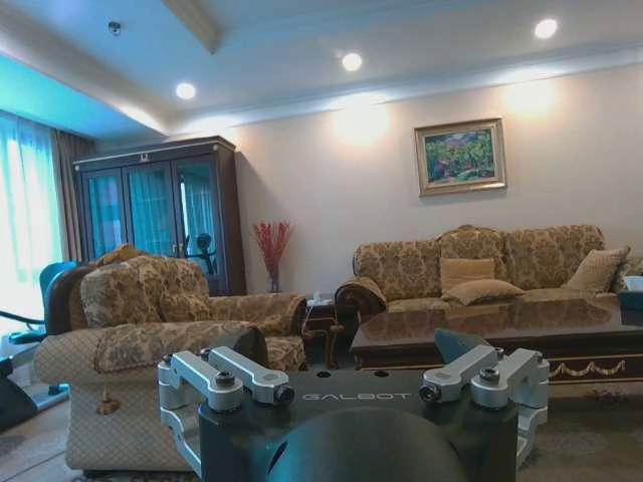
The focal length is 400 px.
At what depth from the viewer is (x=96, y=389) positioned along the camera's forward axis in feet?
5.827

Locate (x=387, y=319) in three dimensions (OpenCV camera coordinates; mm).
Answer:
(347, 407, 2302)

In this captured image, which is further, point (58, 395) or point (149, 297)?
point (58, 395)

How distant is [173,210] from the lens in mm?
3805

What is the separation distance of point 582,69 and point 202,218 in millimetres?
3795

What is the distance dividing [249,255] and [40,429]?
2223mm

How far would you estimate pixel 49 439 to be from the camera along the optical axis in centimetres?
228.1

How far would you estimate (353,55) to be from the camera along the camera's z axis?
11.198ft

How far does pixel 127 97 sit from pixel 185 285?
2.186 meters

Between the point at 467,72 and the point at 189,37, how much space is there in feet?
8.299

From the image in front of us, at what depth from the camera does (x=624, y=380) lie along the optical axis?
1.590 metres

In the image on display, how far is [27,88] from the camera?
2.962 meters

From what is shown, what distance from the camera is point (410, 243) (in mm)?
3626

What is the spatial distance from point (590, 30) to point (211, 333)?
391.2 centimetres

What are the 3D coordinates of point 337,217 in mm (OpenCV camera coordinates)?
(101, -318, 3989)

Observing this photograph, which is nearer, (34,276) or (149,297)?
(149,297)

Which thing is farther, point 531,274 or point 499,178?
point 499,178

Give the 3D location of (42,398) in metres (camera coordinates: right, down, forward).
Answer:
(-2.144, 1.118, 2.966)

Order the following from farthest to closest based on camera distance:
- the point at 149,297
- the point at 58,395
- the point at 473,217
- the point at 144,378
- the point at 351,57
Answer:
the point at 473,217, the point at 351,57, the point at 58,395, the point at 149,297, the point at 144,378

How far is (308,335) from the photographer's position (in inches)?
106.38

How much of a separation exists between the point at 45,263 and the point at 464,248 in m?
3.875

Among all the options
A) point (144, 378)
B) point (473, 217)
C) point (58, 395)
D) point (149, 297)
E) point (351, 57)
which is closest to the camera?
point (144, 378)

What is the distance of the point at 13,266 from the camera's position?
11.239 feet
